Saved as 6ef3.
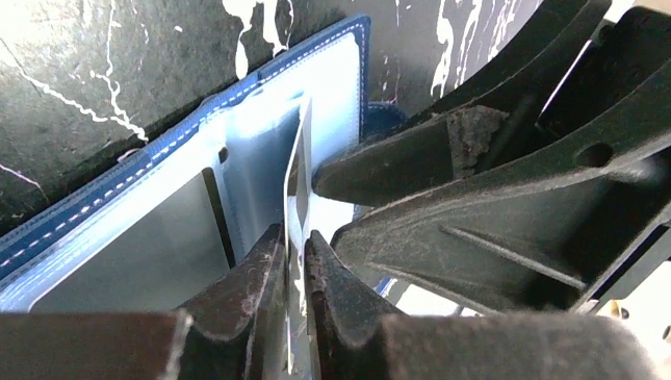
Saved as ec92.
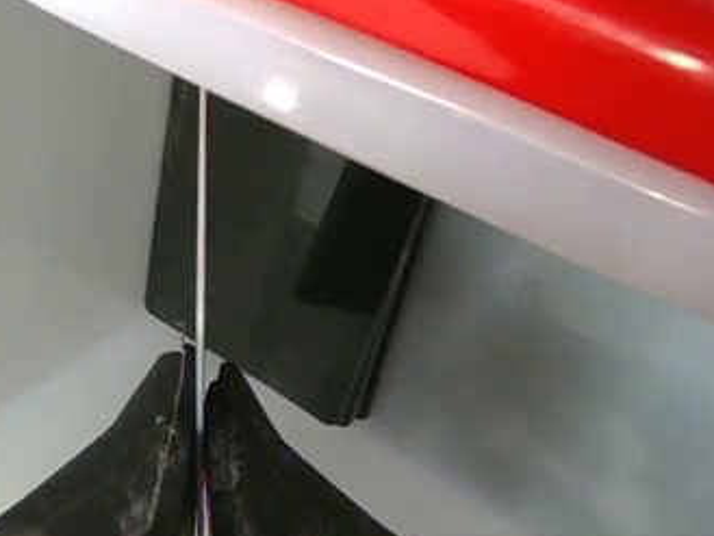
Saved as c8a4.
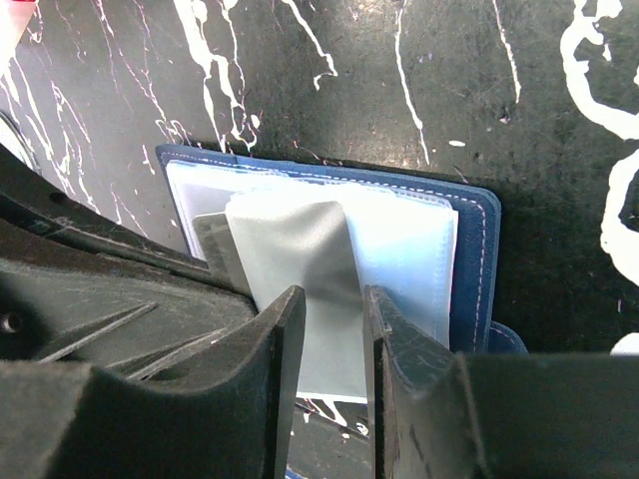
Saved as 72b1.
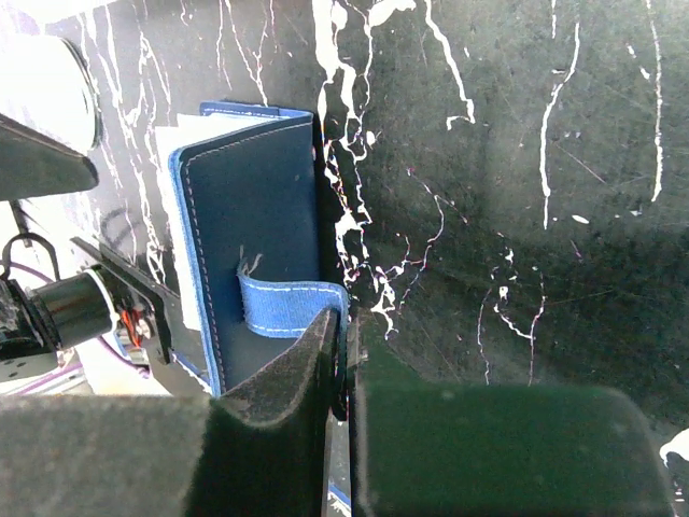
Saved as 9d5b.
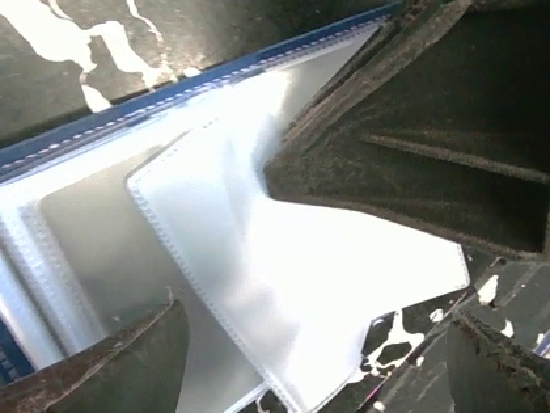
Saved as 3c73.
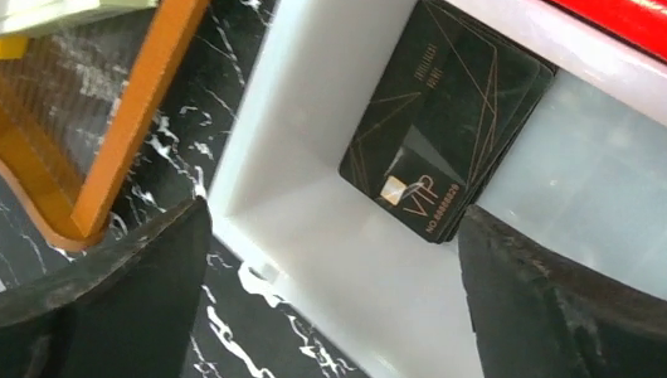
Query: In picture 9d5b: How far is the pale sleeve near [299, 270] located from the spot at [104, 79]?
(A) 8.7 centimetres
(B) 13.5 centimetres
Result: A
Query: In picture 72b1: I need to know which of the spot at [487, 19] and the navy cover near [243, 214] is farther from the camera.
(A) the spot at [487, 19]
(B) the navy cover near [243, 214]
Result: B
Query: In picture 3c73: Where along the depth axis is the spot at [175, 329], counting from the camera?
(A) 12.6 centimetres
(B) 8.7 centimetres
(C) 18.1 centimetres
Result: A
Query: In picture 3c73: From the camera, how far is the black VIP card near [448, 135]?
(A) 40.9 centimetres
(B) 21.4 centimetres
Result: B
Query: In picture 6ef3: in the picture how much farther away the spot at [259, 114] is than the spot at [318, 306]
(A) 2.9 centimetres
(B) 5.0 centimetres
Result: B
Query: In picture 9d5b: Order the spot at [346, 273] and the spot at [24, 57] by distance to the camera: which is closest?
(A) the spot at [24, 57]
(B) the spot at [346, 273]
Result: A
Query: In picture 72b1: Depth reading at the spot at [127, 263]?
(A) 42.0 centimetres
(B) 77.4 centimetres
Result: A
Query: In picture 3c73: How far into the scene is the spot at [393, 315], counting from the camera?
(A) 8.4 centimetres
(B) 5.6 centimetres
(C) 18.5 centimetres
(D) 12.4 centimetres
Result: C
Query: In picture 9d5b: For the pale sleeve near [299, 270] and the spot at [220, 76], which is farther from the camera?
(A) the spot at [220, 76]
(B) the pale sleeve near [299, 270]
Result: B
